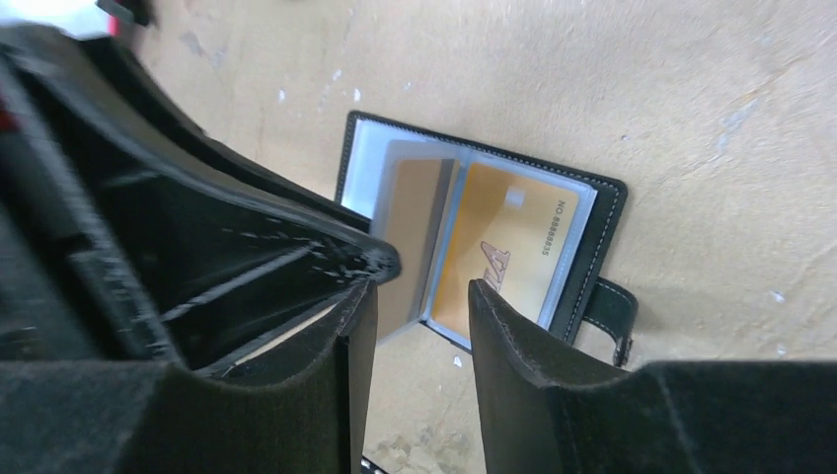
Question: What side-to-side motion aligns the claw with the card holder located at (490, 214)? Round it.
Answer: right: 3 cm

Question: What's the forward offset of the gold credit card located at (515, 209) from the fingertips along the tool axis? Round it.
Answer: 6 cm

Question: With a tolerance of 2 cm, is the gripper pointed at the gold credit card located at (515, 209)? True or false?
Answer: false

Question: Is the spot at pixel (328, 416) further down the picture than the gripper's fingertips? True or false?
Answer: true

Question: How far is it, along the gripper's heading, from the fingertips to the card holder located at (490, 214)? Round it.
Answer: 6 cm

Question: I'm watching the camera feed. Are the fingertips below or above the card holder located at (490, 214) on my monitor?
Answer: below

